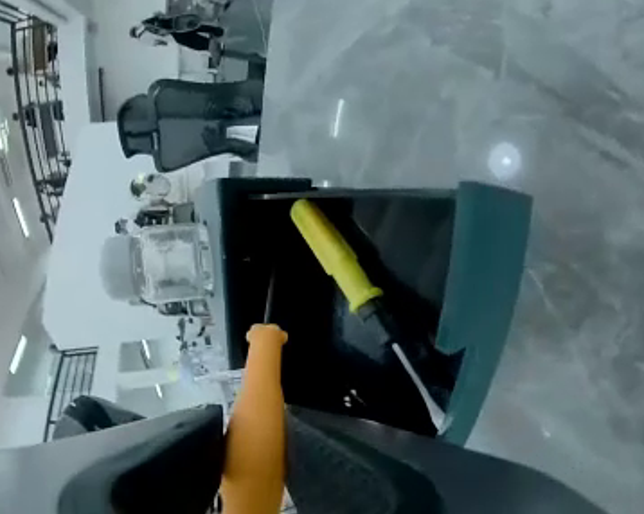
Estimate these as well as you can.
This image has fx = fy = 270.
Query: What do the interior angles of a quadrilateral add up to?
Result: They add up to 360 degrees.
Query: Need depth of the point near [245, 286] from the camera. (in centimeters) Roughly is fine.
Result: 19
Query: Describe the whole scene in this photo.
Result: A gripper holds an orange-handled tool over an open, dark-lined container, where a yellow-handled screwdriver is lying. The view is turned sideways, with a shiny floor on the right and a white table with cluttered items on the left. An office chair and other parts of a bright room are visible in the background.
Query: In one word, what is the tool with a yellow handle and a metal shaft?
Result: Screwdriver
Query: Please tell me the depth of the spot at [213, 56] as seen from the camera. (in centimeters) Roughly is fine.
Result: 116
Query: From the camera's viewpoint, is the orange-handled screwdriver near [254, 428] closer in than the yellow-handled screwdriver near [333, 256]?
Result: yes
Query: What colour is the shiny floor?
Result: The shiny floor is grey.
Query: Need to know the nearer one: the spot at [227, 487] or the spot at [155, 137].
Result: spot at [227, 487]
